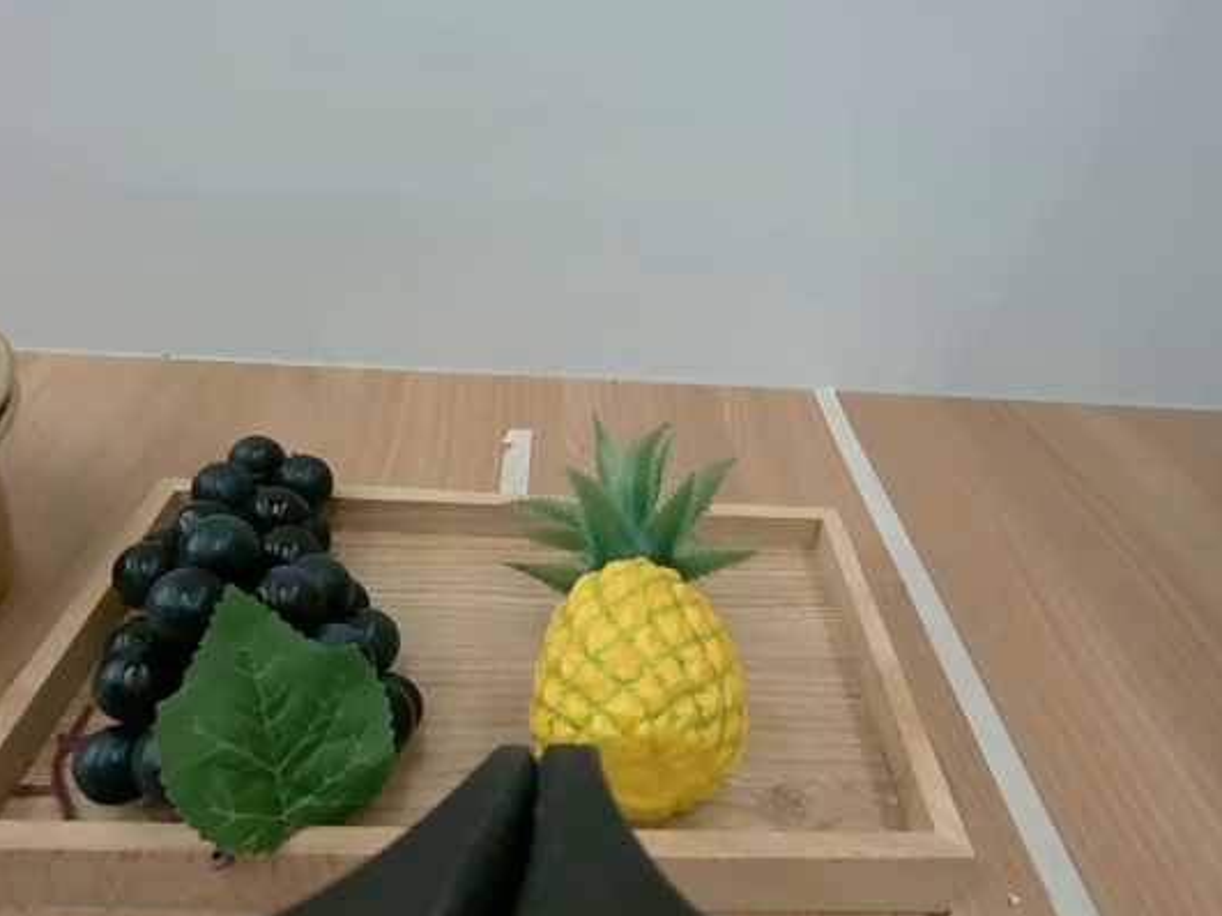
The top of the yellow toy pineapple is 6.8 centimetres above the tabletop.
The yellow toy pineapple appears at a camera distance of 21.7 centimetres.
